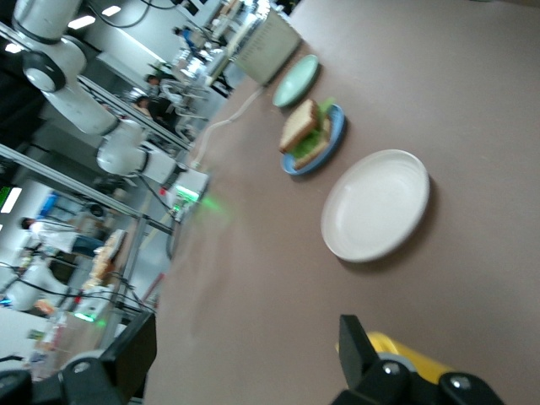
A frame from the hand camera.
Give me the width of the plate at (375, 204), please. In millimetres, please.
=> 197
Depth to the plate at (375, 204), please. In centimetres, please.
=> 54.2
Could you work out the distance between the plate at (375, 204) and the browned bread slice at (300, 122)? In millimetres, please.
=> 333
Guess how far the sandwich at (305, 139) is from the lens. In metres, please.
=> 0.798
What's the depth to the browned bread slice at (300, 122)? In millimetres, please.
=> 790
